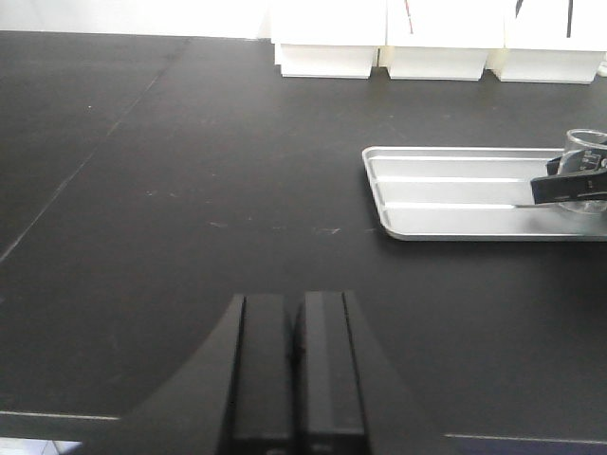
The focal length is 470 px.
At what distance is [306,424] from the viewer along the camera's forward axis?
0.073 metres

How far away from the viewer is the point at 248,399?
8.2cm

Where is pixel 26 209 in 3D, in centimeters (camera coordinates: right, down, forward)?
(-21.2, 0.2, 37.5)

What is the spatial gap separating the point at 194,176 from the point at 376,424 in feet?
1.237

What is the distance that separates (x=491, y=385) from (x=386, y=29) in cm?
50.1

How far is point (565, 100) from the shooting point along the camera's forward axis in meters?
0.626

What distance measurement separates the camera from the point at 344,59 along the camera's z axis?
0.659m

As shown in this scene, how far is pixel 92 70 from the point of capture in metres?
0.669

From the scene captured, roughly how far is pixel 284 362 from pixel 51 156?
43.1 centimetres

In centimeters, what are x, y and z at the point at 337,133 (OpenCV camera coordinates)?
(4.9, -8.3, 52.0)

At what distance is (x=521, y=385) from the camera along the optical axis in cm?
25.8

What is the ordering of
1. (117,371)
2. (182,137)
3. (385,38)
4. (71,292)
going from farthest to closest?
1. (385,38)
2. (182,137)
3. (71,292)
4. (117,371)

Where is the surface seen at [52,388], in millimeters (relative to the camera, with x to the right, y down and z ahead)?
(-127, 95, 249)

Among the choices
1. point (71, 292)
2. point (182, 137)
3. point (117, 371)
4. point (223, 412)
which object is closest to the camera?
point (223, 412)

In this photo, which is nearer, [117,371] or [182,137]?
[117,371]

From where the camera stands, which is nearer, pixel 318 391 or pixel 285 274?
pixel 318 391

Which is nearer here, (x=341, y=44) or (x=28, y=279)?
(x=28, y=279)

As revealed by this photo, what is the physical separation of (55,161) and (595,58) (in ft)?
2.236

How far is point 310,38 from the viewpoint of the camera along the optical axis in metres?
0.641

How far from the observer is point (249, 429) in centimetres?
7.5

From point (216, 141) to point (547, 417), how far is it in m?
0.370

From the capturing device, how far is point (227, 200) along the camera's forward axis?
15.73 inches

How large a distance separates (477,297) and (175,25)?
74.3cm
